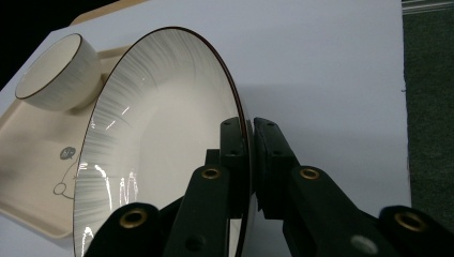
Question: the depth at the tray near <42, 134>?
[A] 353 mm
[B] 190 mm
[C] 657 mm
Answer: A

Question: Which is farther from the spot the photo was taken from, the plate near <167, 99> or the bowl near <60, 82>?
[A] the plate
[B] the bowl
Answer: B

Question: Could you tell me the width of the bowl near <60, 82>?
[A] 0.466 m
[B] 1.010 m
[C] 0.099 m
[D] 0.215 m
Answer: C

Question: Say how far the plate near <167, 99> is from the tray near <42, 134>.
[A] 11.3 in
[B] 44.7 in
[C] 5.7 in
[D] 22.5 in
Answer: A

